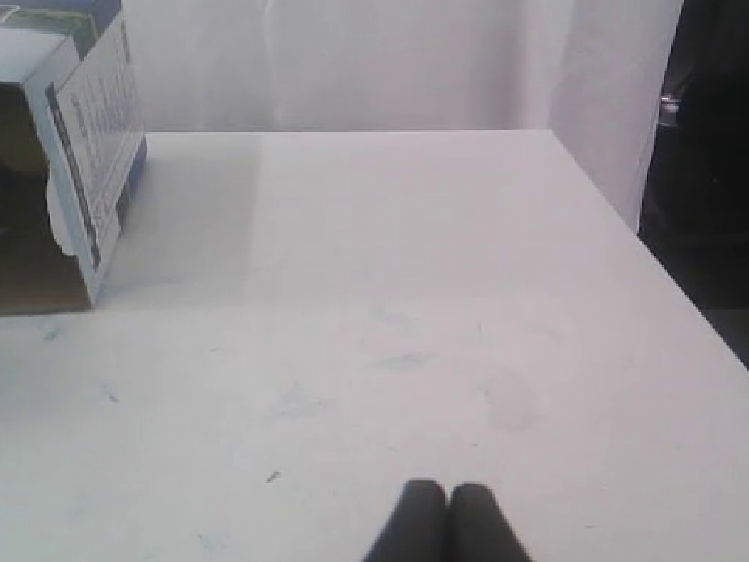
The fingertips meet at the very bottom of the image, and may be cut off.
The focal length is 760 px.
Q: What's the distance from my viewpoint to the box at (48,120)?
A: 406 millimetres
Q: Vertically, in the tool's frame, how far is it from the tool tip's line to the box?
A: 37 millimetres up
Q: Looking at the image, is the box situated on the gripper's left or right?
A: Left
